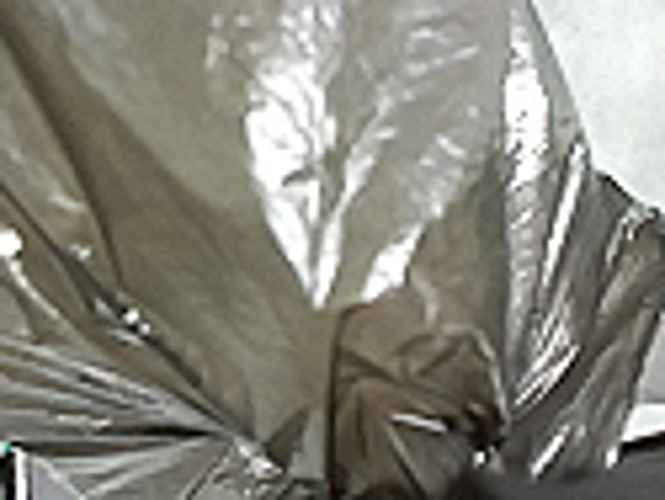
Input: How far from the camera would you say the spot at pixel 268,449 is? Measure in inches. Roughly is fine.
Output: 5 in
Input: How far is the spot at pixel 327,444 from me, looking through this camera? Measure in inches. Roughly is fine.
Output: 5 in
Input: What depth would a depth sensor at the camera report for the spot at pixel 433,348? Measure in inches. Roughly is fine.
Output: 5 in
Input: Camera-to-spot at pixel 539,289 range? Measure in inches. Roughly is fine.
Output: 6 in
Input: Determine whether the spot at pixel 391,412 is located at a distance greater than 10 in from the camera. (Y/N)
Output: N
